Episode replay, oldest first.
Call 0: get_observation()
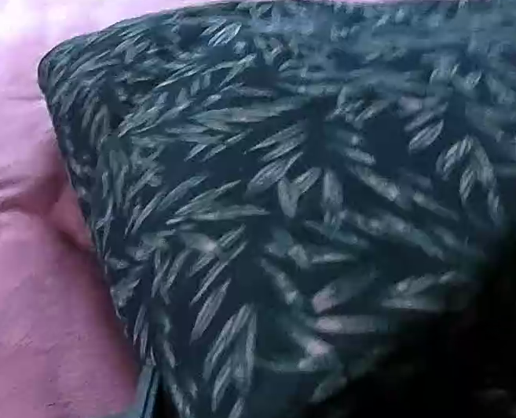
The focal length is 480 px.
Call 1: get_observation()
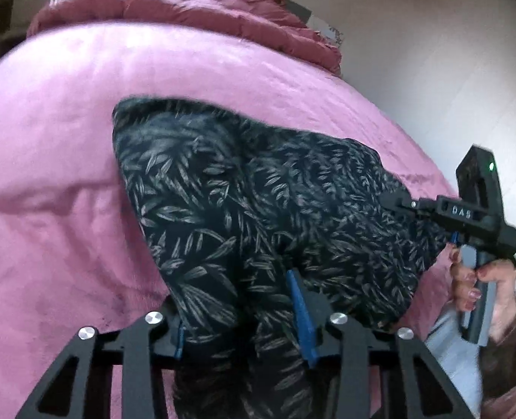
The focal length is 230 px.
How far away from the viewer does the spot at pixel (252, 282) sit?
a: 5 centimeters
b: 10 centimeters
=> b
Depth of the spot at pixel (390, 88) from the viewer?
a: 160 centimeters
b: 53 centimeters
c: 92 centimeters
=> a
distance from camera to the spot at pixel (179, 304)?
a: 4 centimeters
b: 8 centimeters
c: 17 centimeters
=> b
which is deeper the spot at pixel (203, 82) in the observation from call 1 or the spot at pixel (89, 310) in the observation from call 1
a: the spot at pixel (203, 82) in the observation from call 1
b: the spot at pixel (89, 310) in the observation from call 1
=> a
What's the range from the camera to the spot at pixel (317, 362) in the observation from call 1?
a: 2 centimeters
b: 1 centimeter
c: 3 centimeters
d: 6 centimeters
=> d
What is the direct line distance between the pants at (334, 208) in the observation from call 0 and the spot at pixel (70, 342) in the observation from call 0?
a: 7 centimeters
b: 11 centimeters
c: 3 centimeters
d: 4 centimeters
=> b
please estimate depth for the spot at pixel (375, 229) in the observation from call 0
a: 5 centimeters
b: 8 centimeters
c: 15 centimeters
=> b
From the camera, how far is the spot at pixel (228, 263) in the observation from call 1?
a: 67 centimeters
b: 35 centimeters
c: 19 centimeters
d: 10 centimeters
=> d
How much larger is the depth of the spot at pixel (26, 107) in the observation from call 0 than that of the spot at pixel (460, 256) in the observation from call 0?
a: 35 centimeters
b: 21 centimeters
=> b
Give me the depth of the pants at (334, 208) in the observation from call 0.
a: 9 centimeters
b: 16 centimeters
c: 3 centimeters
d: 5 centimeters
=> a
